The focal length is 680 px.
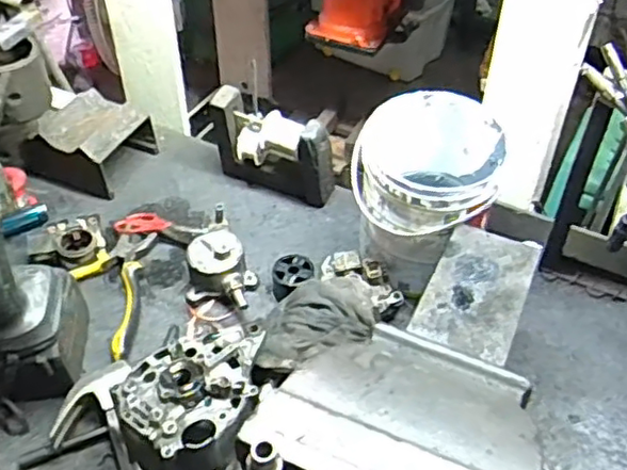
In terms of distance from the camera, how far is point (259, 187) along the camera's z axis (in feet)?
3.40

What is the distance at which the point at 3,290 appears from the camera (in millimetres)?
687

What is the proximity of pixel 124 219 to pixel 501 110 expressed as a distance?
0.57m

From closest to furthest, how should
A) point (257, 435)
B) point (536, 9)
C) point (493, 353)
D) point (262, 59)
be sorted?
point (257, 435), point (493, 353), point (536, 9), point (262, 59)

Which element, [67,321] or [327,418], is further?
[67,321]

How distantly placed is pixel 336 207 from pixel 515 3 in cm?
38.5

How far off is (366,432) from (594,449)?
0.41 m

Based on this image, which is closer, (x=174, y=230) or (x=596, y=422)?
(x=596, y=422)

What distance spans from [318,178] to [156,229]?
23.1cm

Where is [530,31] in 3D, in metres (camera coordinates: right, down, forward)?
(0.292, -0.274, 0.868)

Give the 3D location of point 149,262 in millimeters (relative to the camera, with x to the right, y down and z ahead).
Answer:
(-213, 35, 935)

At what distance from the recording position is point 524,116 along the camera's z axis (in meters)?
0.97

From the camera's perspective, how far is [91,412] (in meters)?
0.79

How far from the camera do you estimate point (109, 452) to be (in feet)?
2.46

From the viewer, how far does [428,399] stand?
0.50m

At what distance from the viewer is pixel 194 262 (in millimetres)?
864

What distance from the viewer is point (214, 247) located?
877mm

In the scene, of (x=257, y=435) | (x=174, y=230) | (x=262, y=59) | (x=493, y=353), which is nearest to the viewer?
(x=257, y=435)

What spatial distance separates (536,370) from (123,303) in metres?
0.53

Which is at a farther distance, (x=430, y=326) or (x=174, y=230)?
(x=174, y=230)

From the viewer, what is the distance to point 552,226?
2.933ft

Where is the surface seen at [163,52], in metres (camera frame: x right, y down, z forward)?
(-0.261, -0.323, 1.214)

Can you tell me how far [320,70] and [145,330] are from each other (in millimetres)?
1808
